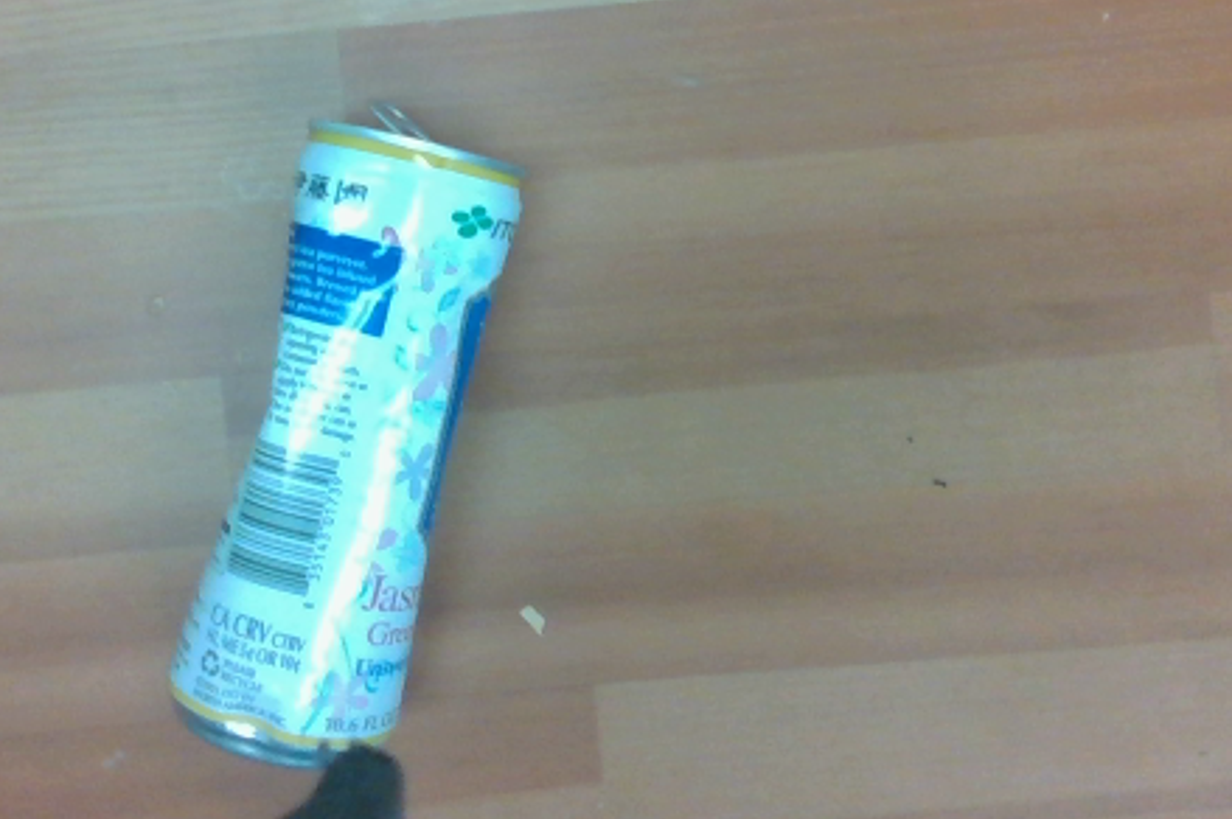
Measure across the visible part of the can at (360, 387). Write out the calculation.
True span ≈ 14.1 cm
Edge pixels: (269, 758), (424, 132)
Span in the image = √((424 − 269)² + (758 − 132)²) = 645 px
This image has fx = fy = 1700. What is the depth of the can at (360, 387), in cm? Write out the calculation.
Depth = focal length × true span ÷ span in the image = 1700 × 14.1 ÷ 645 = 37.2 cm
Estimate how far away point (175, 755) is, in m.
0.42
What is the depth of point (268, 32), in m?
0.42
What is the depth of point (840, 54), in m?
0.42
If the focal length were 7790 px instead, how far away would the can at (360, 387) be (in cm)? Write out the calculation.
Depth = focal length × true span ÷ span in the image = 7790 × 14.1 ÷ 645 = 170.3 cm
